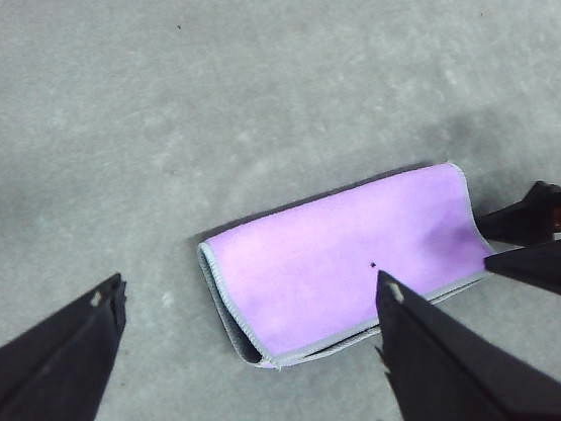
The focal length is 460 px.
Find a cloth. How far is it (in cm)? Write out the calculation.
Position in the image: (344, 259)
Edges: (325, 196), (372, 327)
Span in pixels = sqrt((372 - 325)^2 + (327 - 196)^2) = 139 px
Real span ≈ 10.7 cm
Depth = focal length * real span / span in pixels = 460 * 10.7 / 139 = 35.4 cm
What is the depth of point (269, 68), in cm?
42.2
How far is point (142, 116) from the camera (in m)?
0.369
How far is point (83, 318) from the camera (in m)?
0.097
